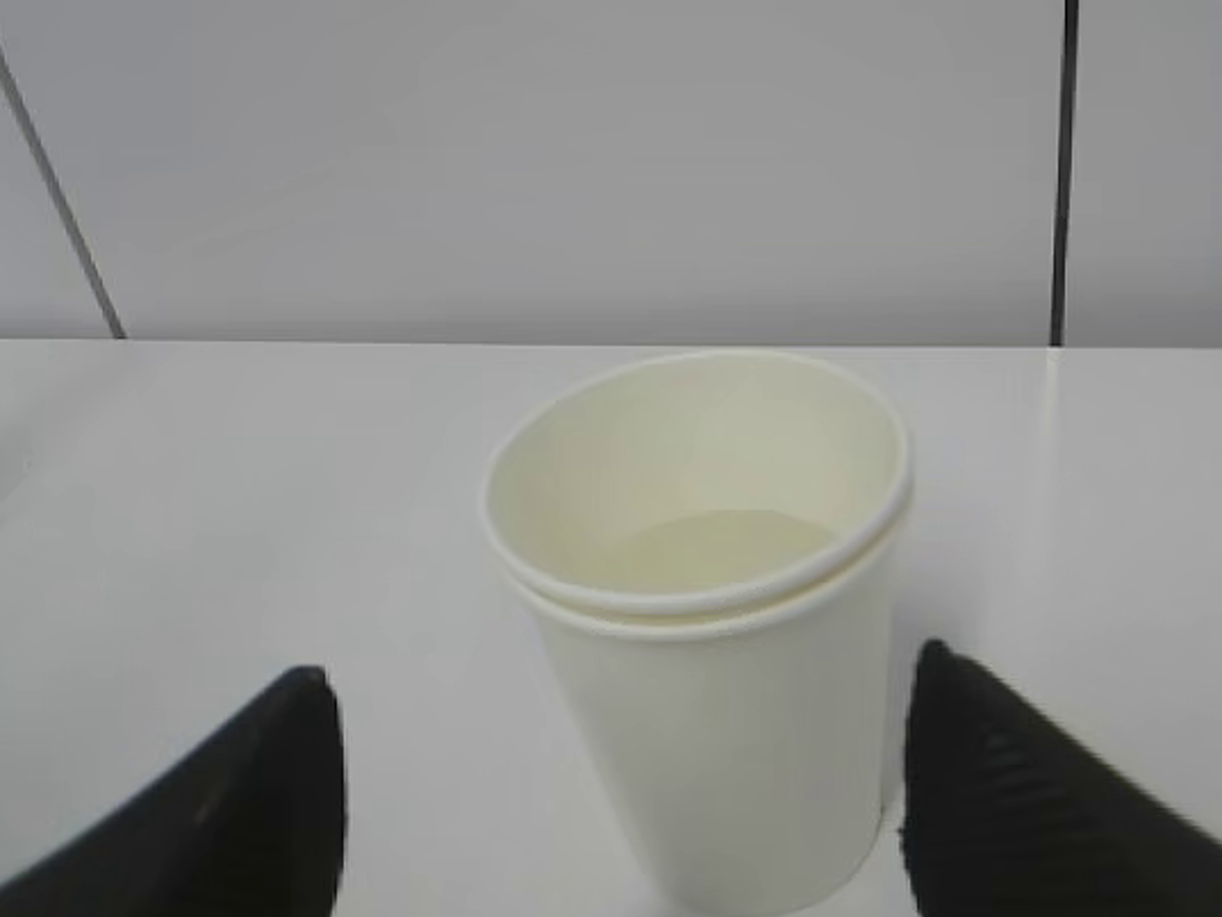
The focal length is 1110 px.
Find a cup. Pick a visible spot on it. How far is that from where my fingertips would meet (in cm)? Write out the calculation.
Where the fingertips would meet: pixel (622, 739), depth: about 12.1 cm
Cup: pixel (697, 517), depth: about 22.9 cm
Forward = object depth - fingertip depth = 22.9 - 12.1 = 10.8 cm
Right of the fingertips: about 1.4 cm
Down from the fingertips: about -2.3 cm
Total distance = sqrt(forward^2 + right^2 + down^2) = sqrt(10.8^2 + 1.4^2 + (-2.3)^2) = 11.1 cm
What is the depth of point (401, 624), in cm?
30.8
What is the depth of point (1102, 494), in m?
0.299
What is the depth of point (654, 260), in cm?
40.8
